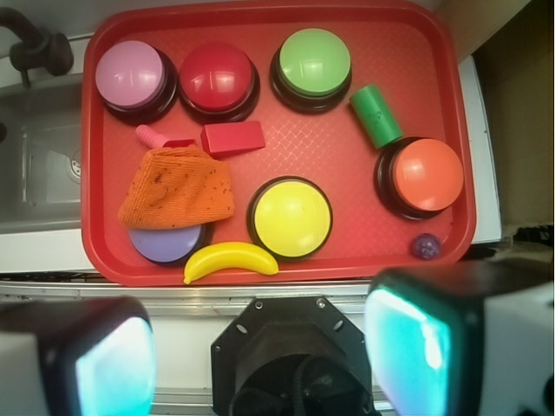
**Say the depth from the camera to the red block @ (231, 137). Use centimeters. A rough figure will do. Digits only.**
29

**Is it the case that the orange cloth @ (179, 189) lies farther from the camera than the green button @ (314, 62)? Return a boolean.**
false

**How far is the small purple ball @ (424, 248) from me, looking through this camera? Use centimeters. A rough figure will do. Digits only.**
29

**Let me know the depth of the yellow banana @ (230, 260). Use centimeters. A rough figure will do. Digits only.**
28

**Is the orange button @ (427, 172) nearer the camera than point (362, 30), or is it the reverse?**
orange button @ (427, 172)

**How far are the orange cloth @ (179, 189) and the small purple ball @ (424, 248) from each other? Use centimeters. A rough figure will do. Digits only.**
25

